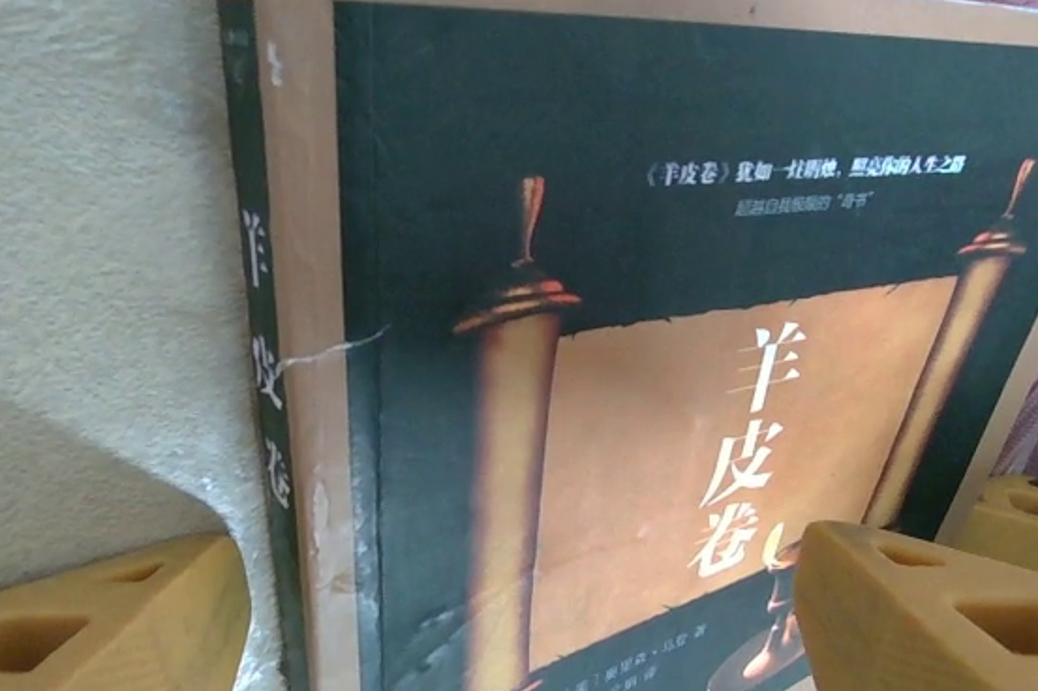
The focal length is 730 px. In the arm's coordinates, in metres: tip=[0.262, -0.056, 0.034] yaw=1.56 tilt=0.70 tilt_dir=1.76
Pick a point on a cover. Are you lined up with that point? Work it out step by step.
Cover: pixel (665, 337)
Where the gripper would land if it went straight down: (492, 544)
Gap right in the picture ~ 0.026 m
Gap up in the picture ~ 0.025 m
Picture right, in the arm's axes = (cos(yaw), sin(yaw)) = (cos(1.56), sin(1.56)) = (0.011, 1.000)
Picture up, in the arm's axes = (-sin(yaw), cos(yaw)) = (-1.000, 0.011)
Move = gap right * picture right + gap up * picture up = 0.026 * (0.011, 1.000) + 0.025 * (-1.000, 0.011) = (-0.025, 0.026) m
Goal = tip + move = (0.262, -0.056) + (-0.025, 0.026) = (0.237, -0.030) m
Length of the move = sqrt((-0.025)**2 + 0.026**2) = 0.036 m
Lined up (within 0.02 m)? 0.036 >= 0.02, so no
